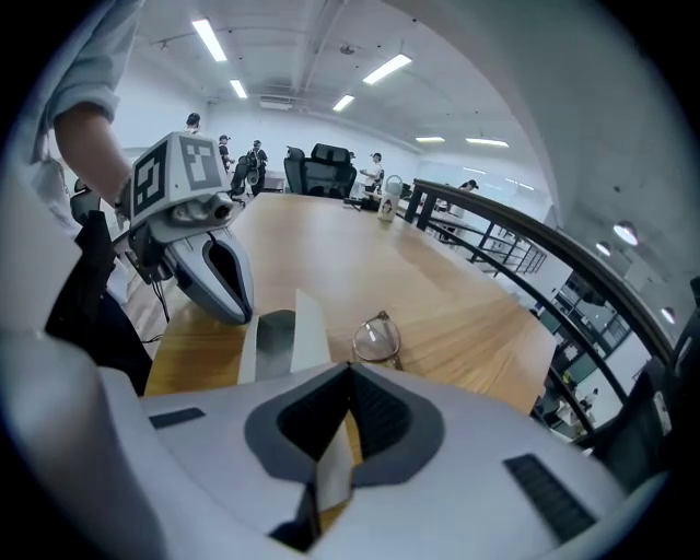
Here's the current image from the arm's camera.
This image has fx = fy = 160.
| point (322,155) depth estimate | 1.230 metres |
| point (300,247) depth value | 0.359 metres |
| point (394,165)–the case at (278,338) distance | 6.690 metres |
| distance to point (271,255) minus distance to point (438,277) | -0.079 metres |
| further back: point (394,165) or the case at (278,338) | point (394,165) |
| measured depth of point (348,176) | 1.377 metres |
